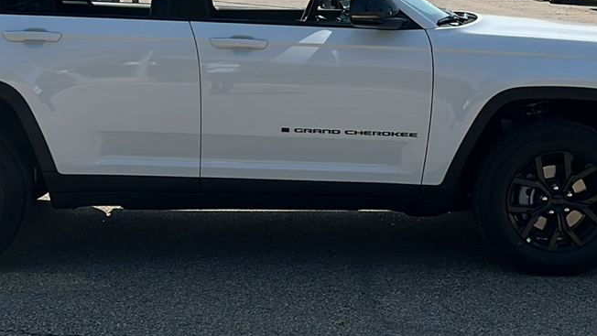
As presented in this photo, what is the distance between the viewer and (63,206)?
6112mm

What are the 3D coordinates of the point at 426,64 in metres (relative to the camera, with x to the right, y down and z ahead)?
(0.64, -0.52, 5.91)

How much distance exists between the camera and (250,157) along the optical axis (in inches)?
235

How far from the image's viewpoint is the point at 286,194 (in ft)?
19.8

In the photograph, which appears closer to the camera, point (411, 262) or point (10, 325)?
point (10, 325)

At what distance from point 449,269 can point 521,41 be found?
1.26 m

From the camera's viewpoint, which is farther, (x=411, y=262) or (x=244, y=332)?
(x=411, y=262)

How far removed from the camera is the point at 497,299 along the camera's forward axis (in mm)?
5795

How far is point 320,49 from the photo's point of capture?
5.88 metres

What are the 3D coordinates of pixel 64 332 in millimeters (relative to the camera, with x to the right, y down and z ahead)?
(-1043, 733, 5206)

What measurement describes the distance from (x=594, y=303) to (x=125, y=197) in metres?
2.39

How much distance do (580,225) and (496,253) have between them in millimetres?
475

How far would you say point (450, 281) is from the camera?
6.08 m

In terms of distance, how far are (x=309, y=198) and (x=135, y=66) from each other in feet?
3.68

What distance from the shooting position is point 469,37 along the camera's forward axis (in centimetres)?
599

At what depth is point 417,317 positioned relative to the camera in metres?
5.51

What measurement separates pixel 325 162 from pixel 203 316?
1.07 metres

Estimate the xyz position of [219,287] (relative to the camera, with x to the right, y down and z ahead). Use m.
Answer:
(-0.40, 0.60, 5.91)

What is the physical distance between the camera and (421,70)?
19.4ft

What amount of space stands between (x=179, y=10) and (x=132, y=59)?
1.21ft
